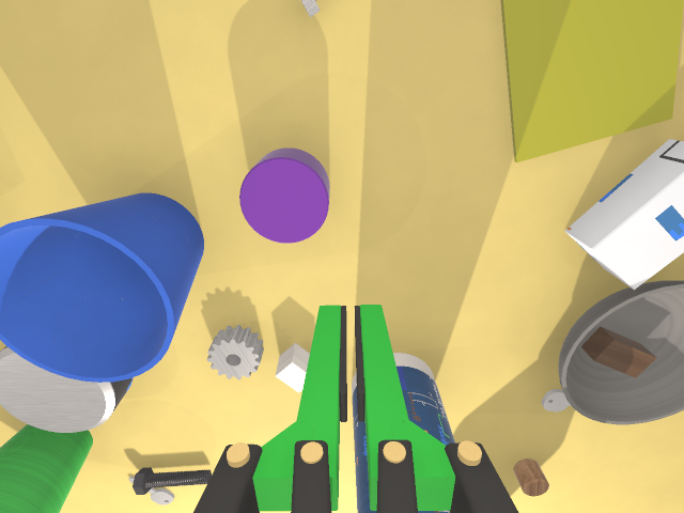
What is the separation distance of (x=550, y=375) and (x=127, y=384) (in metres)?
0.338

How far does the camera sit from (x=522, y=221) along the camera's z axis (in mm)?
242

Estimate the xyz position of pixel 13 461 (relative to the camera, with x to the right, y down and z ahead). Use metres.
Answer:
(-0.242, 0.150, 0.269)

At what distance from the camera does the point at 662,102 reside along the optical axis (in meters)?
0.208

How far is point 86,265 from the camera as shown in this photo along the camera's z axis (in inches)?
8.69

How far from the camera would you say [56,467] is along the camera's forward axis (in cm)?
28.2

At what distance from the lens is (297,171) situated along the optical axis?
19.4cm

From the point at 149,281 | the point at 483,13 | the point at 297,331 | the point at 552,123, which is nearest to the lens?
the point at 483,13

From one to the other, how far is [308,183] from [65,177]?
156 millimetres

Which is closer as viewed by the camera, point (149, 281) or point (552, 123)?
point (552, 123)

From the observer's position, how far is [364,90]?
8.12 inches

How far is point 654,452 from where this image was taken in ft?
1.129

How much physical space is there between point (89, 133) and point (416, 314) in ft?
0.793

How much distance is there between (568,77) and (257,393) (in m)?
0.308

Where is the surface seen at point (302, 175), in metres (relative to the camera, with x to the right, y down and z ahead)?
(-0.021, -0.043, 0.195)

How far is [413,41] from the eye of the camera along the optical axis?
0.196 m

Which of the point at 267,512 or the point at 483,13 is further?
the point at 267,512
